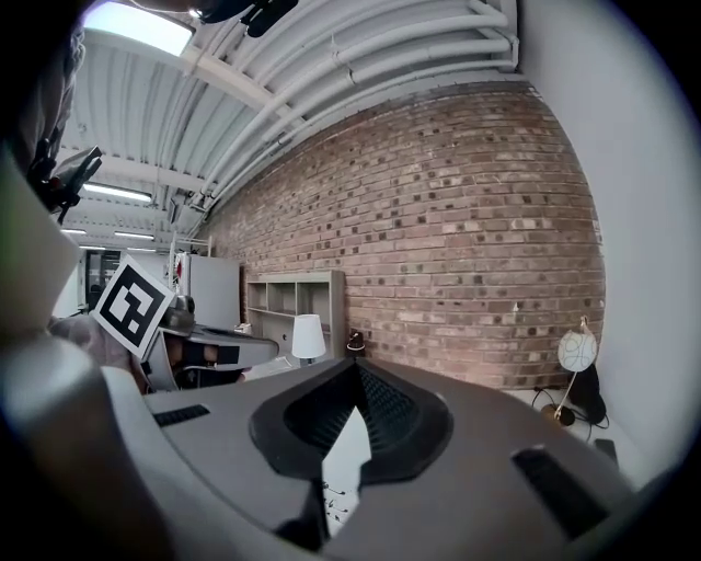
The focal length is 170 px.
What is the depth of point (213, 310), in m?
1.22
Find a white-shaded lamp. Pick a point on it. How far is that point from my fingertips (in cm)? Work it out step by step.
Where the fingertips would meet: at (346, 358), depth ≈ 10.7 cm
White-shaded lamp: at (308, 335), depth ≈ 68.0 cm
Forward = object depth - fingertip depth = 68.0 - 10.7 = 57.3 cm
Right of the fingertips ≈ -20.0 cm
Down from the fingertips ≈ 18.8 cm
Total distance = sqrt(forward^2 + right^2 + down^2) = sqrt(57.3^2 + (-20.0)^2 + 18.8^2) = 63.5 cm
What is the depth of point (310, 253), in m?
1.07
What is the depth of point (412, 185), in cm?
75.5
